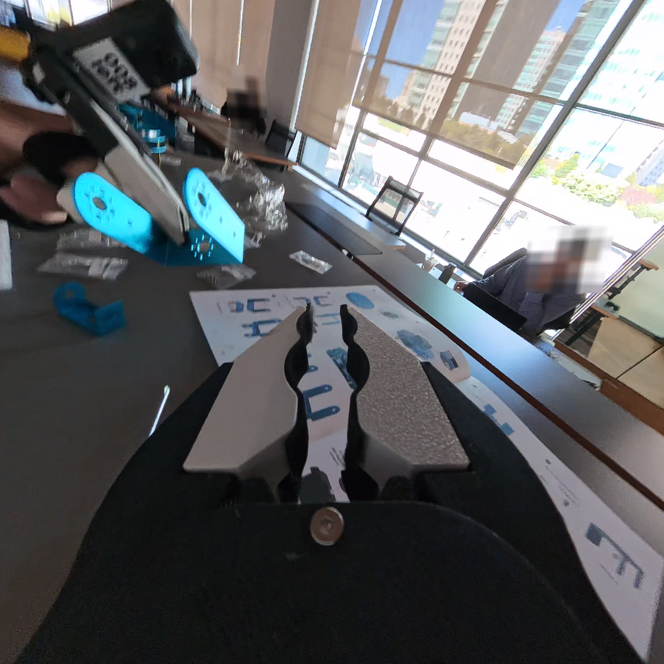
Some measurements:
> The surface at (x=605, y=383) and the surface at (x=453, y=237): distance?
about 2.11 meters
> If I'm looking through this camera, how far away is the surface at (x=605, y=383)?
about 2.17 meters
> If I drew a straight line from the surface at (x=19, y=574) to the surface at (x=628, y=85), how long would it be?
about 3.82 meters
> Which of the two, the surface at (x=19, y=574) or the surface at (x=453, y=237), is further from the camera?
the surface at (x=453, y=237)
> the surface at (x=590, y=350) vs the surface at (x=628, y=85), which is further away
the surface at (x=590, y=350)
> Judging by depth only, is the surface at (x=417, y=439) nearer to the viewer than the surface at (x=351, y=8)? Reply YES or NO.
YES
